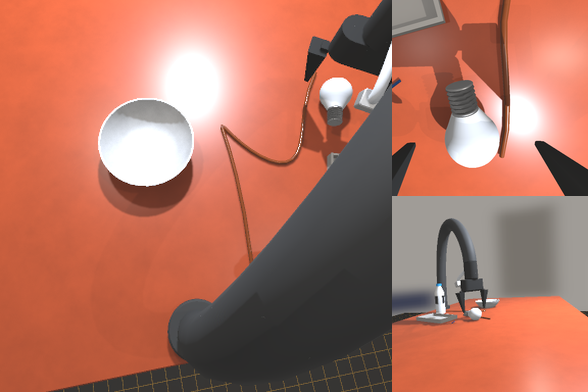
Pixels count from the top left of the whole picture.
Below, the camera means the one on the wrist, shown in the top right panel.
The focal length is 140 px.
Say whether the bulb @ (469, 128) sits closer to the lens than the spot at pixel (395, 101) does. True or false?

true

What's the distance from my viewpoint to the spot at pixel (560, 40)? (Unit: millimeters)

About 156 millimeters from the camera.

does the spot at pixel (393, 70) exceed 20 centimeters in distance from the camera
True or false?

false

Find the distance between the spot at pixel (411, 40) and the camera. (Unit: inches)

Its depth is about 5.0 inches.

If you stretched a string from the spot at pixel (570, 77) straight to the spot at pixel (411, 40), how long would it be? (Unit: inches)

Close to 6.6 inches.

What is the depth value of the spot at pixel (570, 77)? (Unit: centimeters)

Its depth is about 17.4 centimeters.

